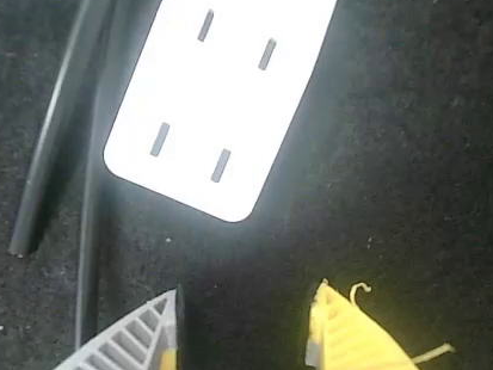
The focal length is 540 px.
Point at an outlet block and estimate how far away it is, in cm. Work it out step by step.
Pixel: (222, 90)
Edge pixels: (147, 40), (298, 101)
Size in the image = sqrt((298 - 147)^2 + (101 - 40)^2) = 163 px
Real size ≈ 2.9 cm
Distance from the camera = focal length * real size / size in the image = 540 * 2.9 / 163 = 9.6 cm
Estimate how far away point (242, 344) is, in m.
0.129
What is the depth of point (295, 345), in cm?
13.0
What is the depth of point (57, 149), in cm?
11.1
